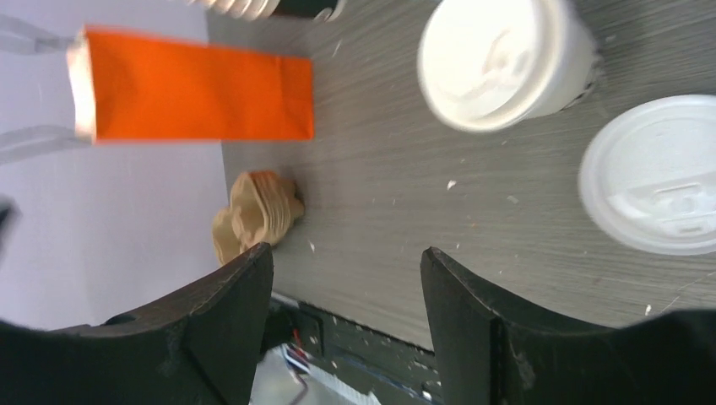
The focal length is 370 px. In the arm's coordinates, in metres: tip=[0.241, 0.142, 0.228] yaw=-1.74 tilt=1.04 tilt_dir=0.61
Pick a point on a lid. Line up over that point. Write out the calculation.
Lid: pixel (648, 172)
Spot straight below the gripper: (563, 192)
Offset right in the picture: about 0.058 m
Offset up in the picture: about 0.023 m
Picture right, in the arm's axes = (cos(yaw), sin(yaw)) = (cos(-1.74), sin(-1.74)) = (-0.168, -0.986)
Picture up, in the arm's axes = (-sin(yaw), cos(yaw)) = (0.986, -0.168)
Move = offset right * picture right + offset up * picture up = 0.058 * (-0.168, -0.986) + 0.023 * (0.986, -0.168) = (0.013, -0.061) m
Target = tip + move = (0.241, 0.142) + (0.013, -0.061) = (0.254, 0.081) m
Length of the move = sqrt(0.013^2 + (-0.061)^2) = 0.062 m
Lined up before moving (within 0.02 m)? 0.062 >= 0.02, so no
